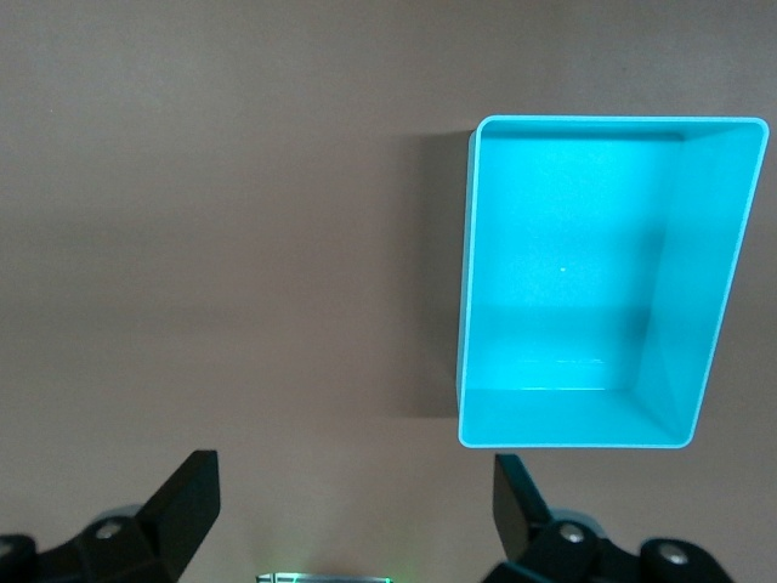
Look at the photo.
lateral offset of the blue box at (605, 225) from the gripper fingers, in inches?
right 9.5 in
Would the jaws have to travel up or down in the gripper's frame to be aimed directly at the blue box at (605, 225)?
up
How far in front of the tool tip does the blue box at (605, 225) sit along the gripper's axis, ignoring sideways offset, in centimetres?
34.6 cm
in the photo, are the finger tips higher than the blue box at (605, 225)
no
